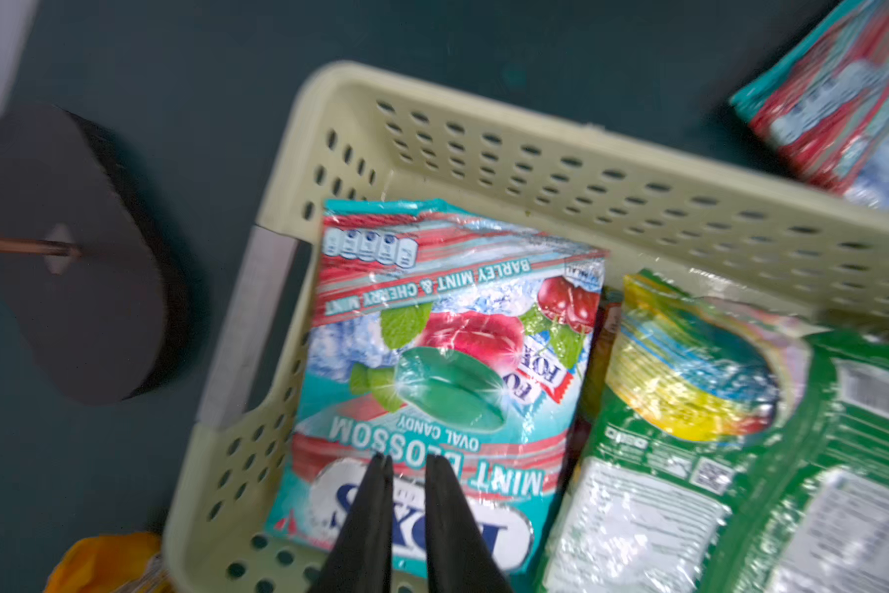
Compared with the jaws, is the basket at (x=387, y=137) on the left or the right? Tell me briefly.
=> That's left.
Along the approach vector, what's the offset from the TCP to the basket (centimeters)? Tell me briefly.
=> The basket: 10.8 centimeters.
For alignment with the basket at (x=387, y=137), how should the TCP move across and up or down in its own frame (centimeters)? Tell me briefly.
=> Shift 1.1 centimeters to the left and 7.6 centimeters up.
